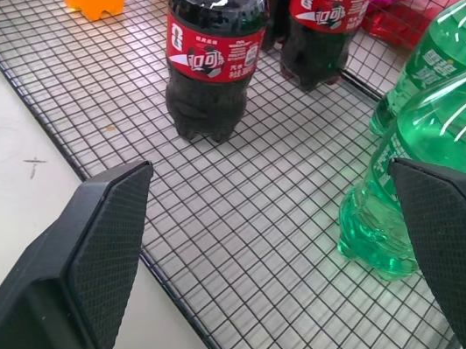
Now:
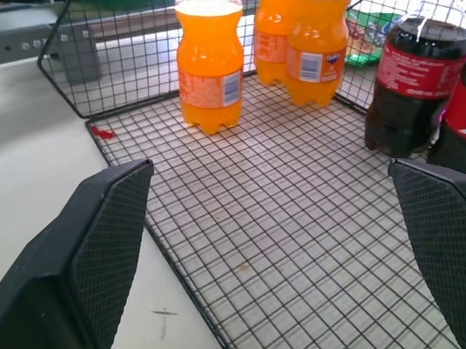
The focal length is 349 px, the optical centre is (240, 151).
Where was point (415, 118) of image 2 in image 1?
[273, 8]
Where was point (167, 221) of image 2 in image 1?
[42, 93]
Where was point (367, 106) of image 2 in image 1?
hidden
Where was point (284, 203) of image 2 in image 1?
[154, 80]
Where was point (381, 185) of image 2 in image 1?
hidden
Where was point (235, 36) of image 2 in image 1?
out of view
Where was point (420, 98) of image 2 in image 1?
out of view
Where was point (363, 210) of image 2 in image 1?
hidden
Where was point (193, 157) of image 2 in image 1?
[73, 39]
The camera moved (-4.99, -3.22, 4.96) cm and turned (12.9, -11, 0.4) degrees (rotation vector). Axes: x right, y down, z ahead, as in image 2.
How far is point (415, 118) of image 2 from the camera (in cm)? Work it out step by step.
Match in image 1: (273, 8)
Lens distortion: small
Corrected for the turn = (273, 8) rotated by (-12.9, 11, -0.4) degrees = (338, 90)
Shift in x = 338 − 415 = -77 px
Pixels from centre = 338 − 240 = 98 px
Depth = (focal length × move right − pixels from centre × move ahead) ÷ shift = (349 × (-4.99) − 98 × 4.96) ÷ (-77) = (-1741.51 − 486.08) ÷ (-77) = -2227.59 ÷ (-77) = 28.9 cm
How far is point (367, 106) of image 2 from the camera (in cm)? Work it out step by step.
Match in image 1: hidden, so can't triangulate
Depth ≈ 38.8 cm
